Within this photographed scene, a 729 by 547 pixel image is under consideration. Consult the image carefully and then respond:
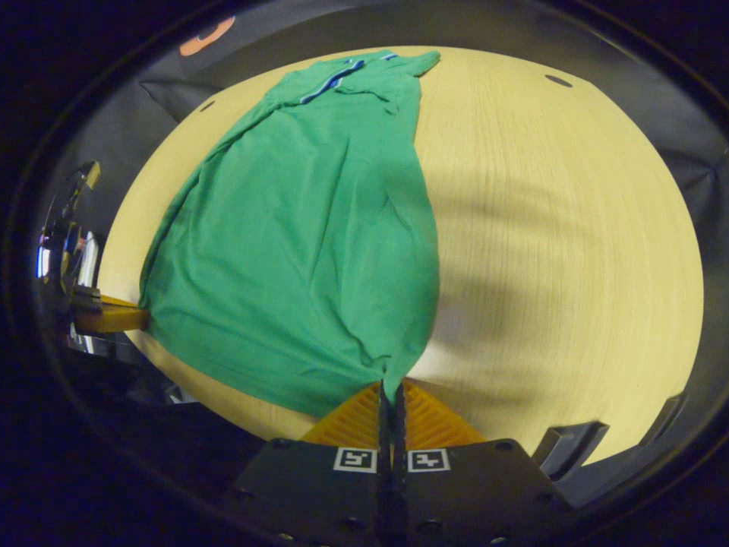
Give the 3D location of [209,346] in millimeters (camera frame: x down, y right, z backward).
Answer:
(66, -133, -165)

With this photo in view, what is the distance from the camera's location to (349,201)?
0.540 ft

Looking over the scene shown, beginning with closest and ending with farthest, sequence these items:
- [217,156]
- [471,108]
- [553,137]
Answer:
[553,137] → [471,108] → [217,156]

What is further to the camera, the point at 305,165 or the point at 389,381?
the point at 305,165

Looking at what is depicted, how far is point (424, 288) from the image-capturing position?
0.14m

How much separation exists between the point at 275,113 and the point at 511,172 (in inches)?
11.55

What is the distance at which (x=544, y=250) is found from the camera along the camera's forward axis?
0.415 ft

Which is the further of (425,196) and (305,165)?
(305,165)

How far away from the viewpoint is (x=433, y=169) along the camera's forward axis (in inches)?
6.36

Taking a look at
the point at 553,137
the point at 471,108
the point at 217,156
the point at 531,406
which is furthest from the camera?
the point at 217,156

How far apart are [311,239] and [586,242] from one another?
0.20m

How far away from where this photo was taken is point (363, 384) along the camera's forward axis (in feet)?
0.44

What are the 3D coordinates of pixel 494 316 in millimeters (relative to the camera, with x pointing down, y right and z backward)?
(29, 76, -126)

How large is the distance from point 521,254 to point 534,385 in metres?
0.10

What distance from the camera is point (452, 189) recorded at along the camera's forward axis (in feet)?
0.50

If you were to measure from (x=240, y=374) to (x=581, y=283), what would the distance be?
260mm

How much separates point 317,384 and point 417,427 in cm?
7.9

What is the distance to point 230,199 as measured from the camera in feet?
0.65

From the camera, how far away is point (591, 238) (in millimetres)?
117

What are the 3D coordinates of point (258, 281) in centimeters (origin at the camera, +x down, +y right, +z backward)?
(0.6, -7.9, -16.7)

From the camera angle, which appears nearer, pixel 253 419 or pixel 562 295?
pixel 562 295

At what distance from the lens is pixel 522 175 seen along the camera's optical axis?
0.14 metres
